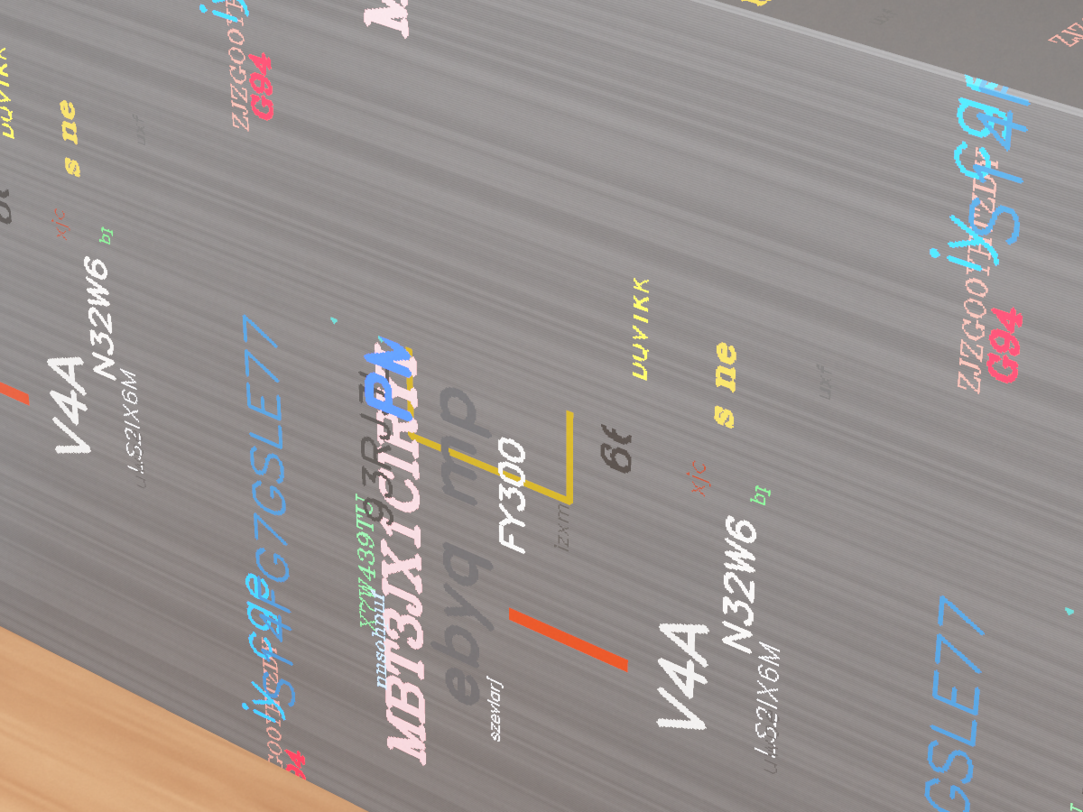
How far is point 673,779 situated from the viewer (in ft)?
1.808

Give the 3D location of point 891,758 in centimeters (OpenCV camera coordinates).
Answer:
(5.8, 5.8, 51.5)

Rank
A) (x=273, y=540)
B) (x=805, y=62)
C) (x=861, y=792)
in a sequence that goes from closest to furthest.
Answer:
(x=805, y=62), (x=861, y=792), (x=273, y=540)

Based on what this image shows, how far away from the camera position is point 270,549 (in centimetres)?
59.7

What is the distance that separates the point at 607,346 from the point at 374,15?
0.068 m

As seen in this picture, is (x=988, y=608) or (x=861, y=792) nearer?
(x=988, y=608)

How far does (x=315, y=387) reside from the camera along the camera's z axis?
56.9 cm

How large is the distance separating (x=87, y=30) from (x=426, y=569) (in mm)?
116

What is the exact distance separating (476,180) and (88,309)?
11.3cm

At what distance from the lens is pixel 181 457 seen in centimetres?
60.3

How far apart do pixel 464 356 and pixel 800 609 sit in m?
0.075

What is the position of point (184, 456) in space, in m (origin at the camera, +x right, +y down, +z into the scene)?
(-0.069, 0.010, 0.602)

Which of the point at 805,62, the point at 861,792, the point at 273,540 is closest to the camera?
the point at 805,62

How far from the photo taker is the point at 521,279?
0.524m

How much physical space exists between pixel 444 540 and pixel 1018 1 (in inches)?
6.04

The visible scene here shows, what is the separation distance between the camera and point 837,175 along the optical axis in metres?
0.472

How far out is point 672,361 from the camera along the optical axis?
51.0cm

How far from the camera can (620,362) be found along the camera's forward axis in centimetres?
51.8

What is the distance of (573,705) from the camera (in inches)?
22.05

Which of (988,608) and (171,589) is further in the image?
(171,589)

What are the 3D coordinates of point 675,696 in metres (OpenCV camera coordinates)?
(0.023, 0.050, 0.542)
